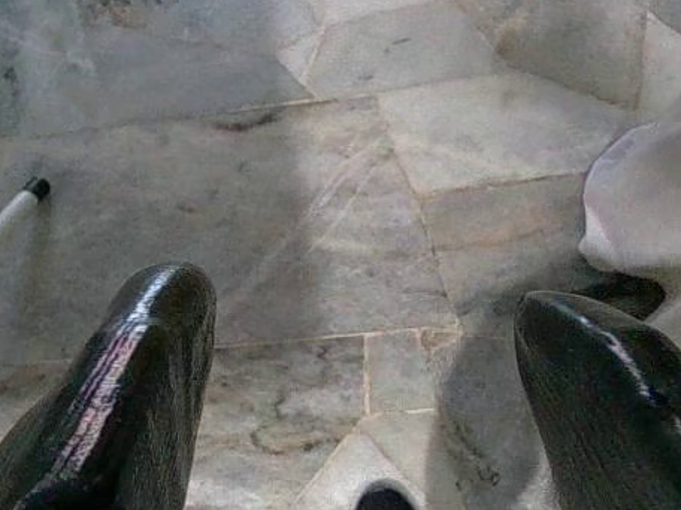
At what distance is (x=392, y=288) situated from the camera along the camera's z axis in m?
0.703

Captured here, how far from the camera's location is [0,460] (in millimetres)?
61

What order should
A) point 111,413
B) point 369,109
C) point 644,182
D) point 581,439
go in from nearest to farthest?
point 111,413
point 581,439
point 644,182
point 369,109

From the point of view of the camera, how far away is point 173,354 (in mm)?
73

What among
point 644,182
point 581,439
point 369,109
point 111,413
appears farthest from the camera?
point 369,109

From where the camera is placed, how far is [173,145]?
78.1 cm

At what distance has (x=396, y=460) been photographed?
2.115ft

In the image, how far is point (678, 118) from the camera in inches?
19.82

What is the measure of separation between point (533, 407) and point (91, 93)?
0.841 meters

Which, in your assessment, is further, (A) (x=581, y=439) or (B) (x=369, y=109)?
(B) (x=369, y=109)

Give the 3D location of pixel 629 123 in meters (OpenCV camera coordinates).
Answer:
(0.357, -0.163, 0.751)

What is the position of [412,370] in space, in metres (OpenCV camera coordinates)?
(0.080, 0.130, 0.672)

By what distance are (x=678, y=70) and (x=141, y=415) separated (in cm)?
87.3

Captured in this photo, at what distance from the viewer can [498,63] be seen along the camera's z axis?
788mm

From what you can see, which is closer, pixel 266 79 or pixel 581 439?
pixel 581 439

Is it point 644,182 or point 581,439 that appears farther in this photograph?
point 644,182

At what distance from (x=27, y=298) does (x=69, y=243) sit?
0.274 ft

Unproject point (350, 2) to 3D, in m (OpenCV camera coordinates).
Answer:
(0.013, -0.347, 0.831)

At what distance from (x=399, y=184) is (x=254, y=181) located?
0.181 metres

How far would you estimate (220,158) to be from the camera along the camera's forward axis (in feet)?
2.528

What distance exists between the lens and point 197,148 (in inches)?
30.59

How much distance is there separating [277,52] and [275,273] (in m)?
0.311

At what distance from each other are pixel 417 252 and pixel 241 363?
0.794 feet
